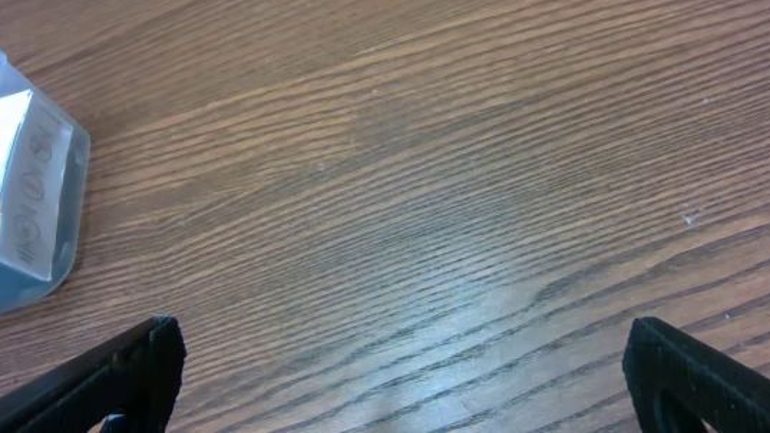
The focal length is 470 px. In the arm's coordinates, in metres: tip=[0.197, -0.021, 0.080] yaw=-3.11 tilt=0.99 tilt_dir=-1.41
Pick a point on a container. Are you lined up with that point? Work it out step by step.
Container: at (15, 141)
Going straight down, the gripper lands at: (443, 395)
Error right in the picture ≈ -0.206 m
Error up in the picture ≈ 0.112 m
Picture right, in the arm's axes = (cos(yaw), sin(yaw)) = (cos(-3.11), sin(-3.11)) = (-1.000, -0.032)
Picture up, in the arm's axes = (-sin(yaw), cos(yaw)) = (0.032, -1.000)
Move = error right × picture right + error up × picture up = -0.206 × (-1.000, -0.032) + 0.112 × (0.032, -1.000) = (0.210, -0.105) m
Target = tip + move = (0.197, -0.021) + (0.210, -0.105) = (0.407, -0.126) m
Distance to move = √(0.210² + (-0.105)²) = 0.235 m
Lined up (within 0.02 m)? 0.235 ≥ 0.02, so no
